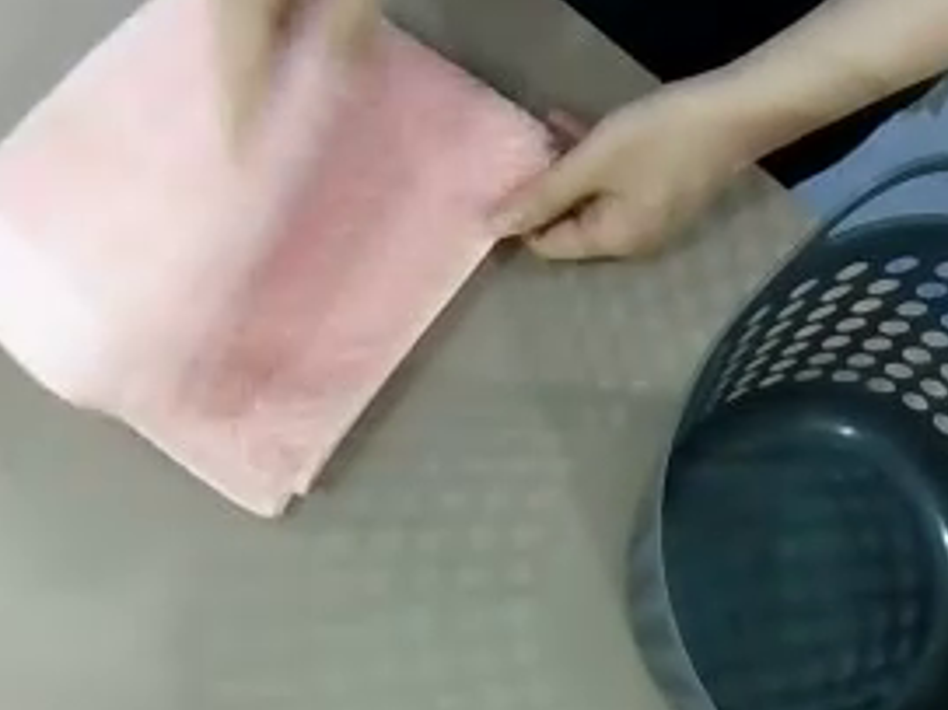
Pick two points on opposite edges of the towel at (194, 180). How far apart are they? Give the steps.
Actual size ~ 22.1 cm
Endpoints: (63, 80), (411, 346)
Apparent size = sqrt((411 - 63)**2 + (346 - 80)**2) = 438 px
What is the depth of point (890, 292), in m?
0.533
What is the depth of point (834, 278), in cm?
51.6
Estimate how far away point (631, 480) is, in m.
0.656
